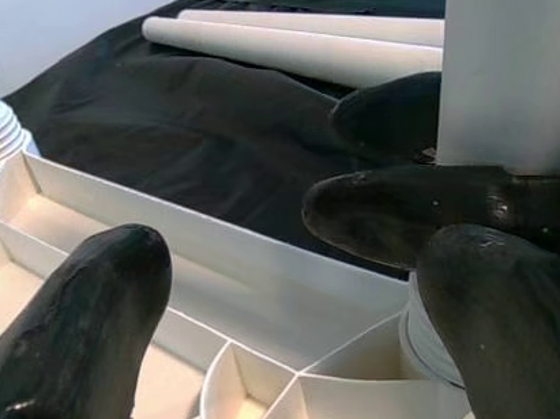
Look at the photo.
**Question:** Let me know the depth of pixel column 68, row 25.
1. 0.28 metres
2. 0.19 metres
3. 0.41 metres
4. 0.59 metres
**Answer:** 4

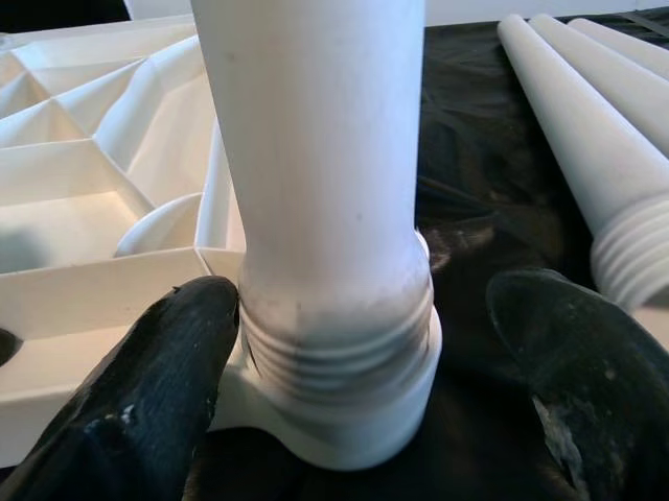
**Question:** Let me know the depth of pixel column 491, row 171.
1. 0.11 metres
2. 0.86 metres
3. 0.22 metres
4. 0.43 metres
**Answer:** 3

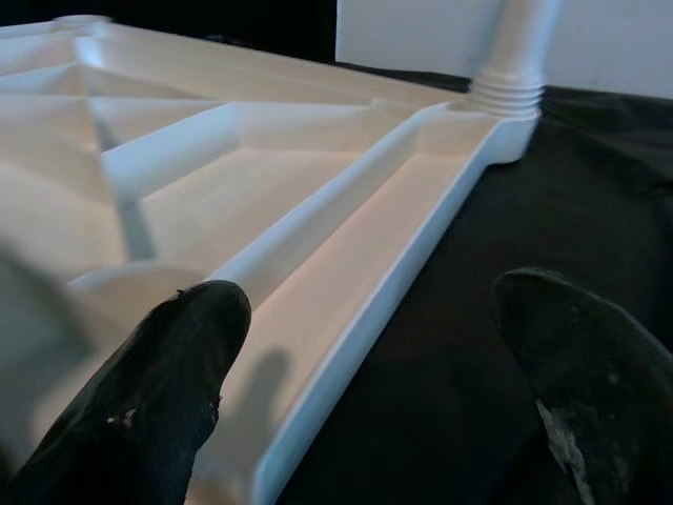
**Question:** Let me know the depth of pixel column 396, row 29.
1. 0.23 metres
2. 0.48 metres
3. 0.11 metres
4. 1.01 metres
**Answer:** 2

